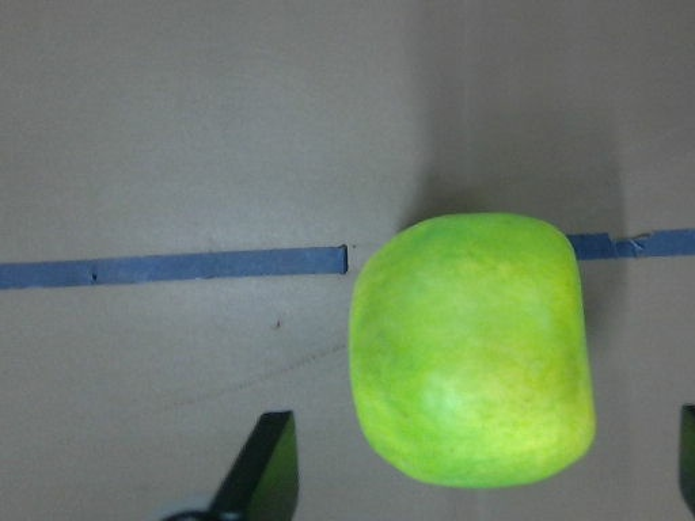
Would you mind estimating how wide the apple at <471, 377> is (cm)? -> It measures about 6.7 centimetres.
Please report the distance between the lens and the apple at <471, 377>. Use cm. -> About 16.3 centimetres.
